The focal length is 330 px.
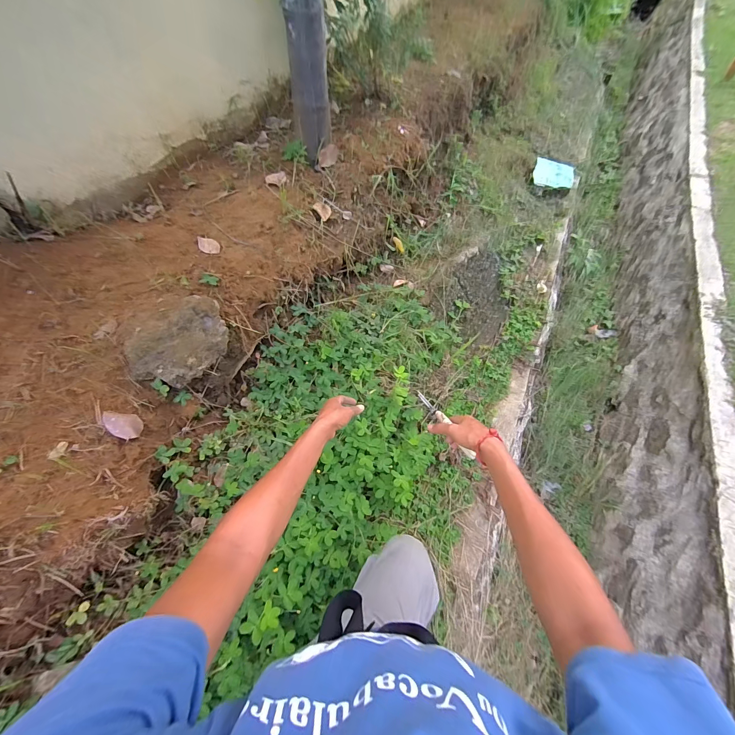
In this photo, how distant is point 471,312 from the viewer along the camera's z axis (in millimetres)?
1610

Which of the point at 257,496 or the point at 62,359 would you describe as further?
the point at 62,359

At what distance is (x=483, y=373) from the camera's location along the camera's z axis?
5.256ft

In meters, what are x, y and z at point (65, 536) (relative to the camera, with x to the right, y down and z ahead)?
(-0.602, 0.336, 0.650)

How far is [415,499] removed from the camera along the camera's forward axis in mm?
1298

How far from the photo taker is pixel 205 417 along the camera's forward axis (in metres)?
0.940

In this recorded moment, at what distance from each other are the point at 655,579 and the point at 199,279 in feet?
8.614

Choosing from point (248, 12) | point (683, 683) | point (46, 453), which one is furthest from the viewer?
point (248, 12)

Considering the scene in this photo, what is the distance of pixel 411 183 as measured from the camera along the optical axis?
153.0cm

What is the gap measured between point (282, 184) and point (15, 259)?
79.4cm

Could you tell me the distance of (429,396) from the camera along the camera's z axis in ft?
4.408

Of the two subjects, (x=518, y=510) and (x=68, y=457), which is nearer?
(x=518, y=510)

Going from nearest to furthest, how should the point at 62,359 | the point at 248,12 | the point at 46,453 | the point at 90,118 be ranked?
the point at 46,453 < the point at 62,359 < the point at 90,118 < the point at 248,12

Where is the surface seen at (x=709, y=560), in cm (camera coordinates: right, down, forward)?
(165.4, 93.3, 157.7)

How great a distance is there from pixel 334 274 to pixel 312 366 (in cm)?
37.3

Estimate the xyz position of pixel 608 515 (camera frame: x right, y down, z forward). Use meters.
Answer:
(1.629, 1.002, 2.204)

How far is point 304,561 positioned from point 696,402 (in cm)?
251.6

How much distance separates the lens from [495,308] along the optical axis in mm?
1694

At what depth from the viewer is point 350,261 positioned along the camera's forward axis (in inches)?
49.43

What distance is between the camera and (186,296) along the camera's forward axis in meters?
0.884

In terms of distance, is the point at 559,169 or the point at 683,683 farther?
the point at 559,169

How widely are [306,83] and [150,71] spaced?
20.59 inches

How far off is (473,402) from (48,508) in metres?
1.451
